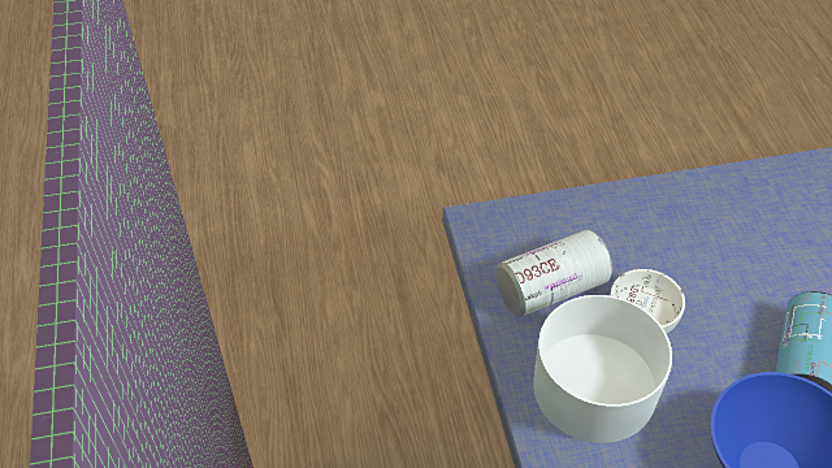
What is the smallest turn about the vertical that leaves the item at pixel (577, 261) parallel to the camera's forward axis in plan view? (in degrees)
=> 65
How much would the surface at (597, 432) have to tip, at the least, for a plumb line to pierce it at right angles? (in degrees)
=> 88
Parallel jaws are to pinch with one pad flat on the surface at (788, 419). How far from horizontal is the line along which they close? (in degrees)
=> 36
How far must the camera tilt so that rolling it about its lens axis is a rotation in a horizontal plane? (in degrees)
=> 40
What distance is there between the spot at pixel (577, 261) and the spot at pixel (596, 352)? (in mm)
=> 104
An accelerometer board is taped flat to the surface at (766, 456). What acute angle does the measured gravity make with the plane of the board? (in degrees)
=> 90
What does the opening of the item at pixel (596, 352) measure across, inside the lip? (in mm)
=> 133
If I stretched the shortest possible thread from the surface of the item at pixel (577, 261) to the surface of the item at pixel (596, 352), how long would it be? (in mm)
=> 36
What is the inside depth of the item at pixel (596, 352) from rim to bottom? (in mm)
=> 71
